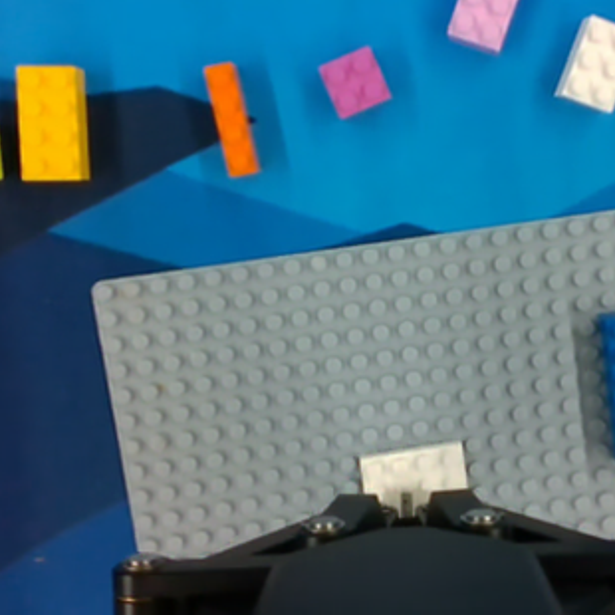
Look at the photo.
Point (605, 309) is 0 cm above the work surface.
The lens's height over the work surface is 28 cm.
